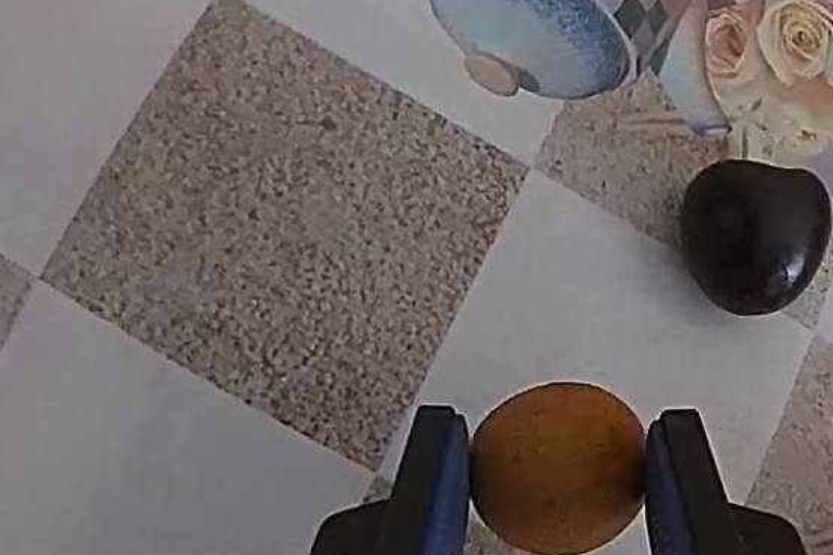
quick one: does the dark plum move right or left to get to the small brown round fruit located at (561, 471)?
(a) left (b) right
Answer: (a)
Suppose the fingers open to 5.5cm. Is the dark plum too wide to slip between them?
(a) Yes (b) No
Answer: (b)
Is the dark plum down or up from the small brown round fruit located at (561, 471) as it appears in the image?
(a) down (b) up
Answer: (b)
